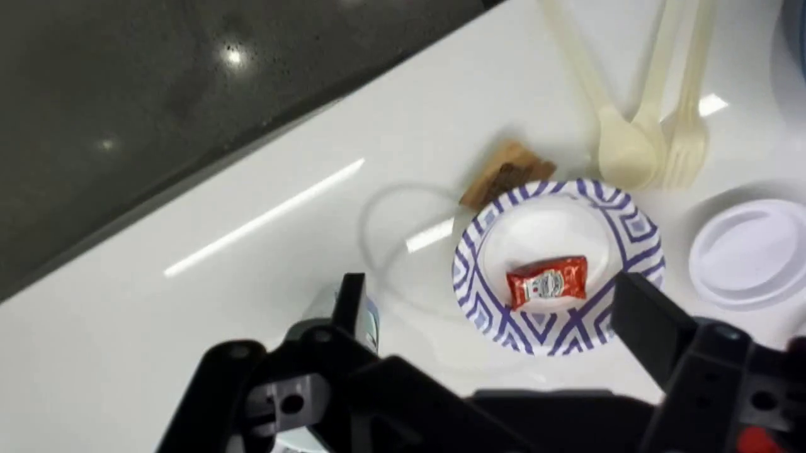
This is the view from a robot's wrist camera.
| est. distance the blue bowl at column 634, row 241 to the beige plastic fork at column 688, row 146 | 7.3 cm. |
